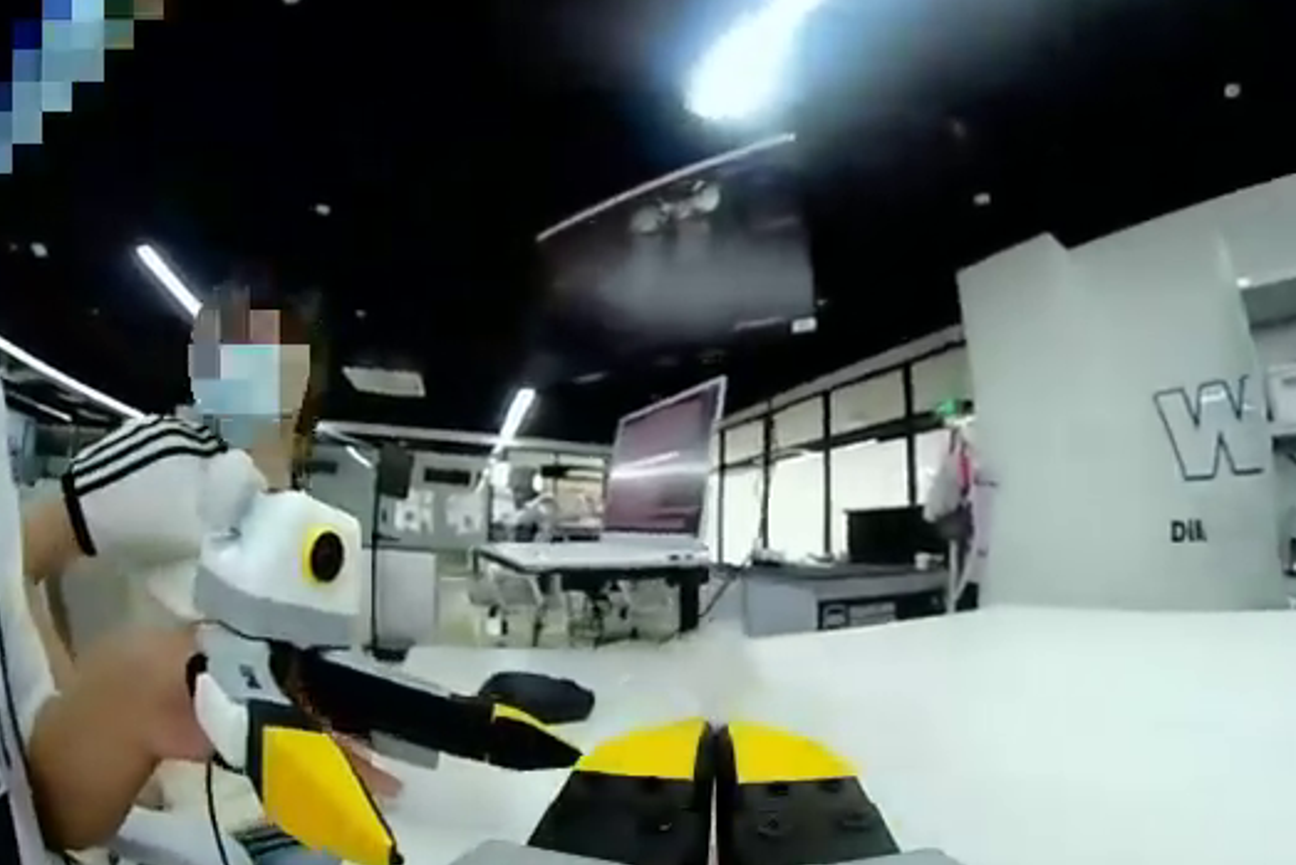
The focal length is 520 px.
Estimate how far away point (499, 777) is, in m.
0.26
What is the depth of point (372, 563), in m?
3.07
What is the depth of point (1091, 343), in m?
2.19
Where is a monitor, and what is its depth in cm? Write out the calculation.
Pixel: (665, 459)
Edges: (649, 531), (672, 397)
Apparent size = √((672 - 649)² + (531 - 397)²) = 136 px
Real size ≈ 22.0 cm
Depth = focal length · real size / apparent size = 520 · 22.0 / 136 = 84.1 cm
